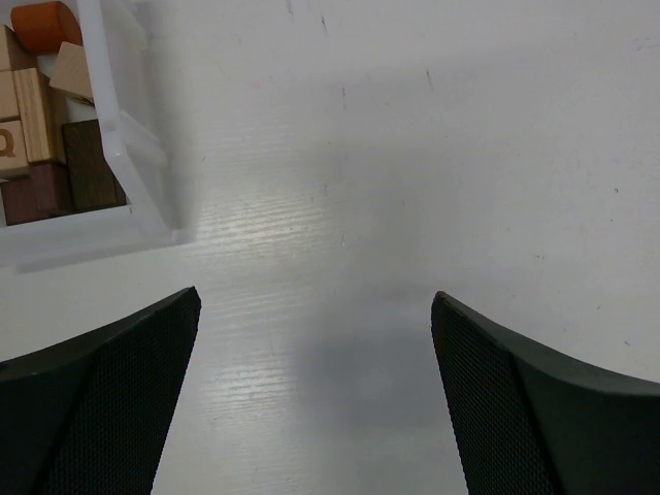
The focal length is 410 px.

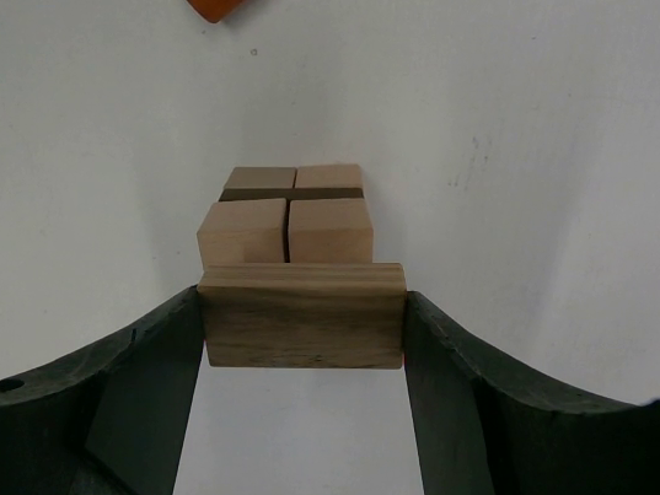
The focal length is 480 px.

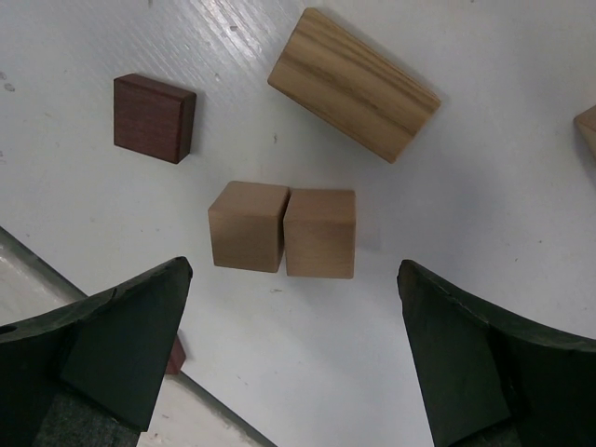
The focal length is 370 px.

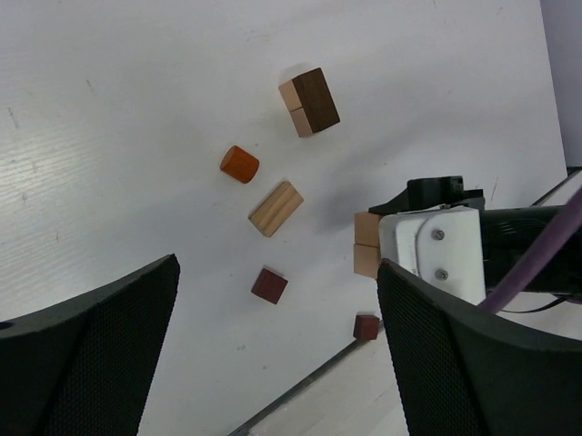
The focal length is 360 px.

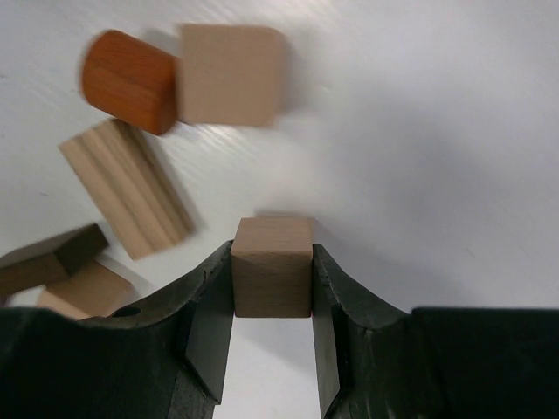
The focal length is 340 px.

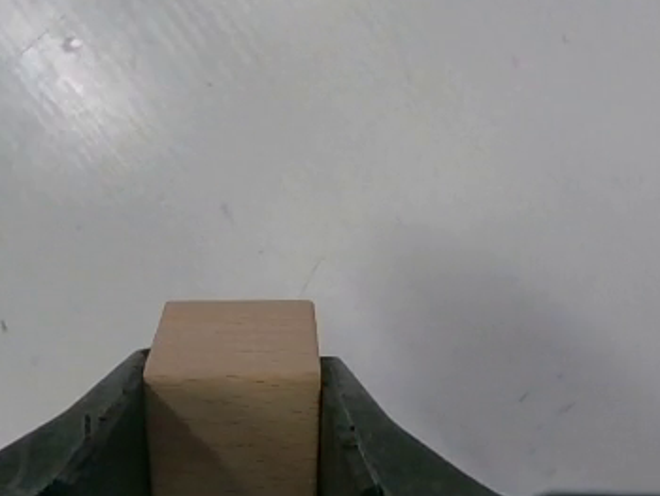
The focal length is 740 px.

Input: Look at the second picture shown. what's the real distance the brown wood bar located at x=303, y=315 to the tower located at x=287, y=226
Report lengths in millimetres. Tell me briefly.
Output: I'd say 49 millimeters.
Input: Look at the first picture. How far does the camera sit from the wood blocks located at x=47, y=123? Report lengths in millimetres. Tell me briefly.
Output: The wood blocks located at x=47, y=123 sits about 256 millimeters away.
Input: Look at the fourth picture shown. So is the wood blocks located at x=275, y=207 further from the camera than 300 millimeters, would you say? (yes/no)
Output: Yes.
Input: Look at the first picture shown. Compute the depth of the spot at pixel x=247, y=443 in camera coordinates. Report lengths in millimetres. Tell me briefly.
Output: 280 millimeters or so.
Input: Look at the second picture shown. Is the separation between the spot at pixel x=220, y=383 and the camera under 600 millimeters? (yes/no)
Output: Yes.
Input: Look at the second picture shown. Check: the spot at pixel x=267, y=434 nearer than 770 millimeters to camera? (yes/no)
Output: Yes.
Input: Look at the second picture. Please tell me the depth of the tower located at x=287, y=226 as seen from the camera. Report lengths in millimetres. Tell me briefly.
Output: It's roughly 180 millimeters from the lens.
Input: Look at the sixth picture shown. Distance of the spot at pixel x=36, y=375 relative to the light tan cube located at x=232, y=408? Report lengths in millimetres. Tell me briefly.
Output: Roughly 152 millimeters.
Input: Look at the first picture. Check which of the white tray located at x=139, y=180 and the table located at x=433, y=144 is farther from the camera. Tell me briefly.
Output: I think the table.
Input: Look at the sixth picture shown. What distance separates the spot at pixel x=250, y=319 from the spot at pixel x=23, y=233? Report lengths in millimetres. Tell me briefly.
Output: 131 millimeters
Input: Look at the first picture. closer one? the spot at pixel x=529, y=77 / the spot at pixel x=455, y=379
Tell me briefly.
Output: The spot at pixel x=455, y=379, by the look of it.
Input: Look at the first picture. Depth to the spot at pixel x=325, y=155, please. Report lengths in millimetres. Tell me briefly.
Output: I'd estimate 291 millimeters.
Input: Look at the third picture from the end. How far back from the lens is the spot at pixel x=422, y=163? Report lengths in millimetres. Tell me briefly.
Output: 505 millimeters from the camera.
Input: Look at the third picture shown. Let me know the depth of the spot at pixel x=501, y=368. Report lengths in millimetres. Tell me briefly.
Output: 70 millimeters.
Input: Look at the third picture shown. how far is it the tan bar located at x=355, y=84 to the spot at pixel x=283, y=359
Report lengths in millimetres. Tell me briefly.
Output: Just about 179 millimeters.
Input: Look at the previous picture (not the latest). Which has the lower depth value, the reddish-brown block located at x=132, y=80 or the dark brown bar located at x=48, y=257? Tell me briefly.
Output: The nearer one is the reddish-brown block.
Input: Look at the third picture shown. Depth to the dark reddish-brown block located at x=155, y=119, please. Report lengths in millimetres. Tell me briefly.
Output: It's 153 millimeters away.
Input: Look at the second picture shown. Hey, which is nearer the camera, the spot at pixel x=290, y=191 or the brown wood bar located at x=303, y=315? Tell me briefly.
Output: The brown wood bar located at x=303, y=315 is closest.
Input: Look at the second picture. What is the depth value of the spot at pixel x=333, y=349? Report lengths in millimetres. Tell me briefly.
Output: 146 millimeters from the camera.
